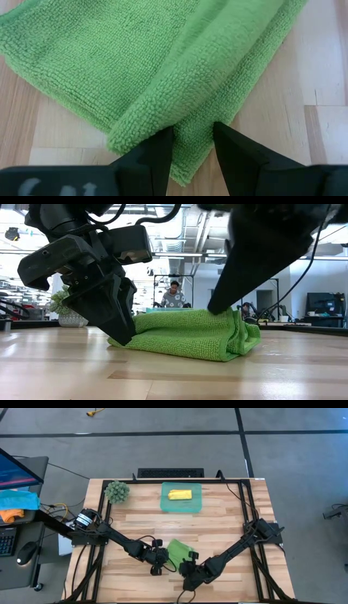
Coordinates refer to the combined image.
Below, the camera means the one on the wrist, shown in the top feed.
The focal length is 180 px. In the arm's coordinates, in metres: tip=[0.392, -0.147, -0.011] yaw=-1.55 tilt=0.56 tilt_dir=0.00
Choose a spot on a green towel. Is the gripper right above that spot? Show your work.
Green towel: at (189, 117)
Spot straight below the gripper: (191, 130)
Offset right in the picture ≈ -0.001 m
Offset up in the picture ≈ 0.007 m
Picture right, in the arm's axes = (cos(yaw), sin(yaw)) = (cos(-1.55), sin(-1.55)) = (0.021, -1.000)
Picture up, in the arm's axes = (-sin(yaw), cos(yaw)) = (1.000, 0.021)
Move = offset right × picture right + offset up × picture up = -0.001 × (0.021, -1.000) + 0.007 × (1.000, 0.021) = (0.007, 0.001) m
Goal = tip + move = (0.392, -0.147) + (0.007, 0.001) = (0.399, -0.146) m
Distance to move = √(0.007² + 0.001²) = 0.007 m
Lined up (within 0.02 m)? 0.007 < 0.02, so yes
